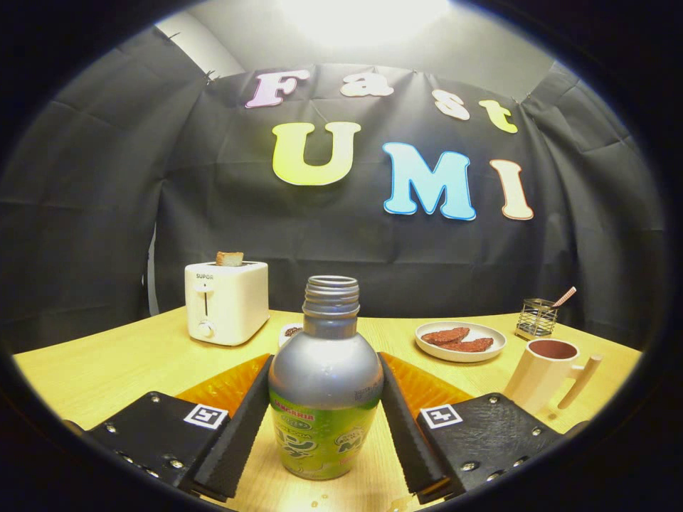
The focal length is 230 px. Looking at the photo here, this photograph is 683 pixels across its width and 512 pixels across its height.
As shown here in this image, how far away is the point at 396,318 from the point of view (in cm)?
61.2

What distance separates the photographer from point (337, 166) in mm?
687

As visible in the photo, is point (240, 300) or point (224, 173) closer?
point (240, 300)

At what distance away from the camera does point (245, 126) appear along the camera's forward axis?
0.70 m

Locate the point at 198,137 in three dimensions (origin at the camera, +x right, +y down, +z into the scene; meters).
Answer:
(-0.575, -0.570, 0.704)

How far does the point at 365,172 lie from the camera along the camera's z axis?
68.4 centimetres

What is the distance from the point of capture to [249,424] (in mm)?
71

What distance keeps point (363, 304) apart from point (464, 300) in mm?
330

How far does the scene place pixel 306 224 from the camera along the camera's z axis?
2.236ft

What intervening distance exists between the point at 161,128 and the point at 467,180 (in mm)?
1217

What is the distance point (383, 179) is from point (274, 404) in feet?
2.32

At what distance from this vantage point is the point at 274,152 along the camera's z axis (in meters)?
0.69

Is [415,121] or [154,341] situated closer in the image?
[154,341]

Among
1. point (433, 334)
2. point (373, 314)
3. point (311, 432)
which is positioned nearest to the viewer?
point (311, 432)

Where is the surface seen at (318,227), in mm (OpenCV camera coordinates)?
(-67, -95, 680)

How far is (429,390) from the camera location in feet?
0.31

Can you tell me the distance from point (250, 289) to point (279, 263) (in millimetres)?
278
